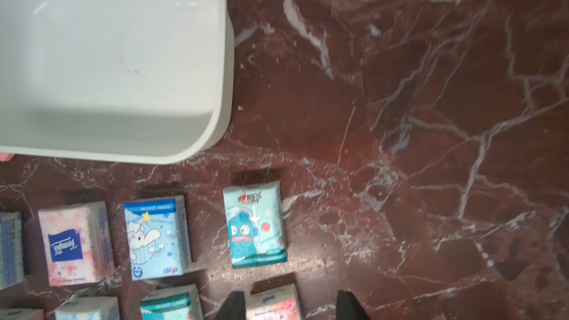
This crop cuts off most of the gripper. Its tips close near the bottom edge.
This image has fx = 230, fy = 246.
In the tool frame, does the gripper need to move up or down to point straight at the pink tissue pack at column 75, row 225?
down
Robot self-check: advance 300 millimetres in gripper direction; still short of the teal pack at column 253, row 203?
no
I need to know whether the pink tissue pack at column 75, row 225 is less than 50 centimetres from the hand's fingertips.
yes
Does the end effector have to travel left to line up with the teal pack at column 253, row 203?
yes
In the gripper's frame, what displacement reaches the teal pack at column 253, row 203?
36 millimetres left, then 32 millimetres down, then 118 millimetres forward
